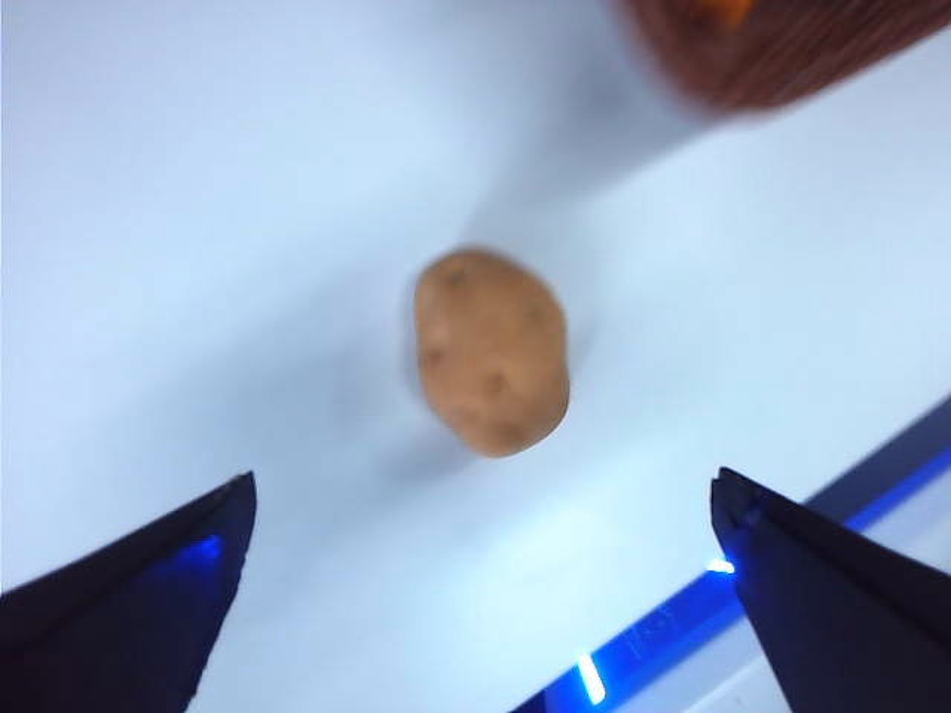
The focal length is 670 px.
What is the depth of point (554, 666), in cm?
30.7
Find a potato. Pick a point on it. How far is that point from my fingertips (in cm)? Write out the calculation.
Where the fingertips would meet: pixel (486, 493), depth ≈ 13.3 cm
Potato: pixel (491, 349), depth ≈ 25.9 cm
Forward = object depth - fingertip depth = 25.9 - 13.3 = 12.6 cm
Right of the fingertips ≈ 0.2 cm
Down from the fingertips ≈ -3.0 cm
Straight-line distance = sqrt(forward^2 + right^2 + down^2) = sqrt(12.6^2 + 0.2^2 + (-3.0)^2) = 13.0 cm
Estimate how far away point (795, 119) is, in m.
0.340
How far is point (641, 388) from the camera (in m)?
0.321
